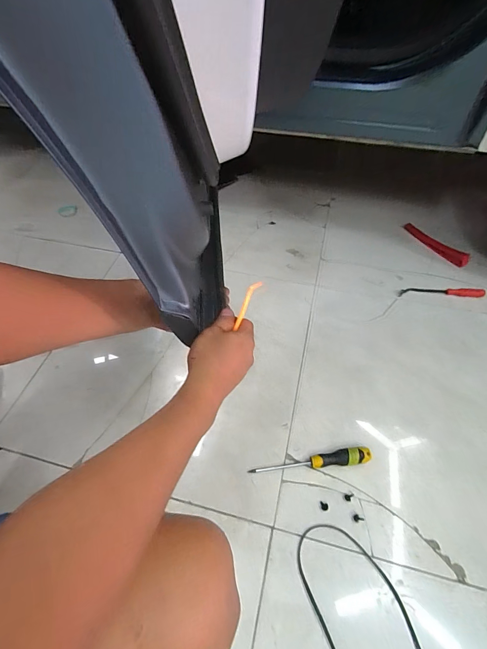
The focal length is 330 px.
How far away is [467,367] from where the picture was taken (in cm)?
76.3

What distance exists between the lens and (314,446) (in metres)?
0.660

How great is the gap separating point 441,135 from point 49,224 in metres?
1.171

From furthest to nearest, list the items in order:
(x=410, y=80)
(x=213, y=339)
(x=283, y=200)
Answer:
(x=283, y=200) → (x=410, y=80) → (x=213, y=339)

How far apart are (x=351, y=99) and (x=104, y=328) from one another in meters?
0.753

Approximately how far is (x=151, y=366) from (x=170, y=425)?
0.517m

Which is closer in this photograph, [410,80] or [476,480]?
[476,480]

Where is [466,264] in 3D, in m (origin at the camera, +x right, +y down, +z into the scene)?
(0.644, -0.171, 0.954)

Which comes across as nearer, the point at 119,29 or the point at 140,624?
the point at 119,29

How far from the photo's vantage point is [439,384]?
739 millimetres

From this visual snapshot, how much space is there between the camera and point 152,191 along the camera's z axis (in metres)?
0.287

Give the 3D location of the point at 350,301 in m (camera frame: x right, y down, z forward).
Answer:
(0.288, -0.063, 0.890)

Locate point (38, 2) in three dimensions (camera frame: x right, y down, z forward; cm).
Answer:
(-11.3, -17.7, 18.2)

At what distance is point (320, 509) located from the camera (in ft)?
1.954

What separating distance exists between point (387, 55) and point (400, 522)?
3.041 feet

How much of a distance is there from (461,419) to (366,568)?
357 millimetres

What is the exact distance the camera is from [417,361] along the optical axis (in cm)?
77.2

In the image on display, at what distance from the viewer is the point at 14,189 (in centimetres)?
125.0

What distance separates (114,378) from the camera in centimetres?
77.1

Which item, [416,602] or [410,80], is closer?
[416,602]

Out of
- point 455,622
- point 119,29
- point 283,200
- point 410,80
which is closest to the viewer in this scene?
point 119,29

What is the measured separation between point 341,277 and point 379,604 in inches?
28.25

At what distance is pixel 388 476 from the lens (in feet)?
2.044
